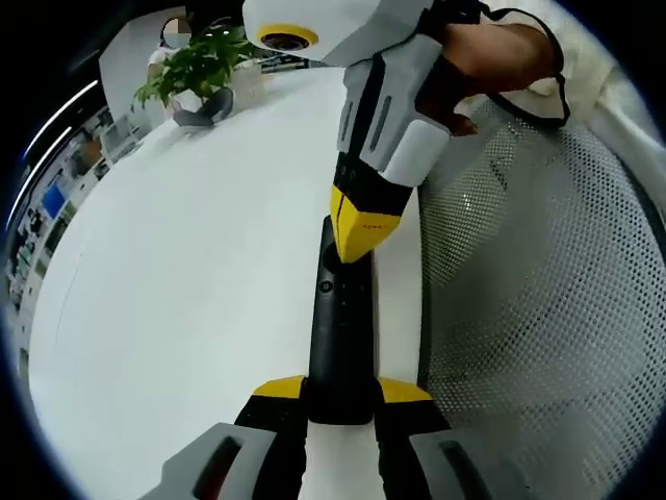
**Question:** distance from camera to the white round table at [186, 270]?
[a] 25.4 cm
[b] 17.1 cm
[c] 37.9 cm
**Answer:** [b] 17.1 cm

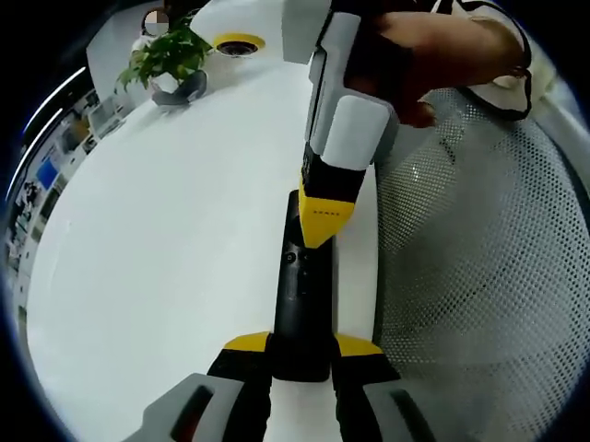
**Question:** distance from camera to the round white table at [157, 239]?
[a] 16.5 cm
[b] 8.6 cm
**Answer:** [a] 16.5 cm

